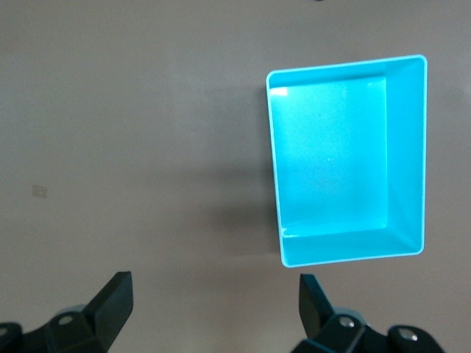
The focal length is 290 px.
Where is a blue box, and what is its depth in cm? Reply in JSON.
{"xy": [347, 121], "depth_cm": 54.1}
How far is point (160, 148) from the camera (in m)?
0.553
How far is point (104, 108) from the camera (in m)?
0.541
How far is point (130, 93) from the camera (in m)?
0.536
